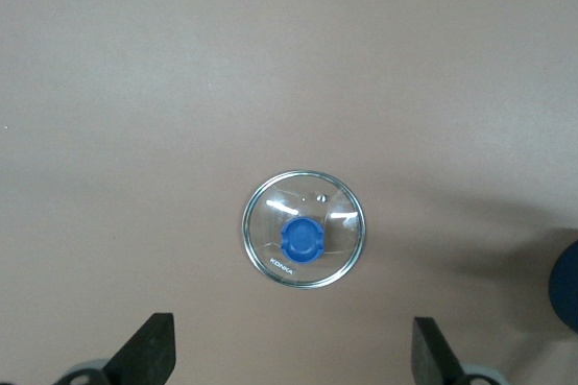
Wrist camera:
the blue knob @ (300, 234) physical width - 2.1 inches.
